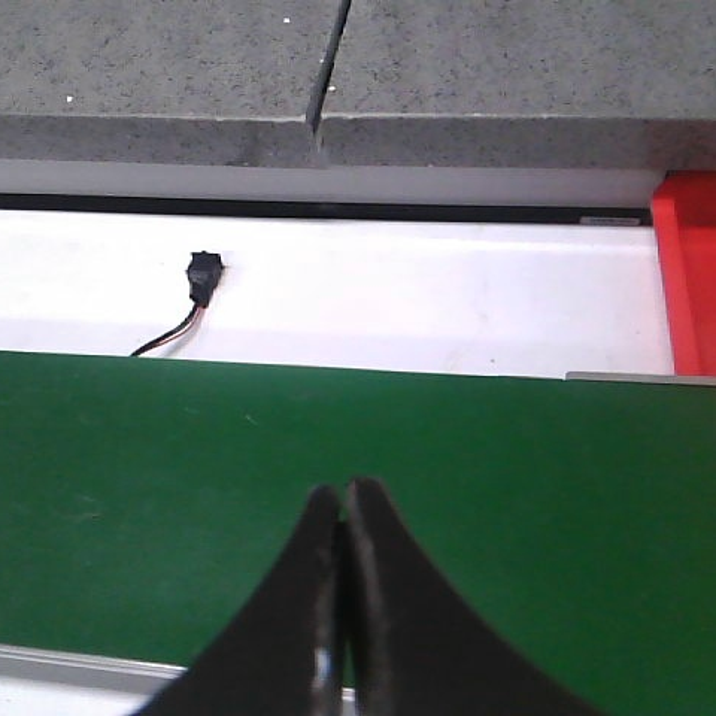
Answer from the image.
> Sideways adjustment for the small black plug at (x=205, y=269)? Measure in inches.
3.8 left
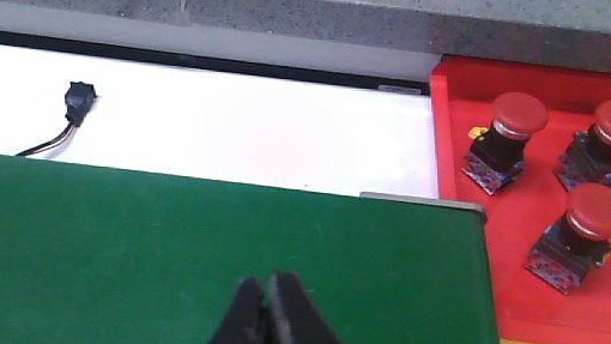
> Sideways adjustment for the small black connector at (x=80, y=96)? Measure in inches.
6.2 left
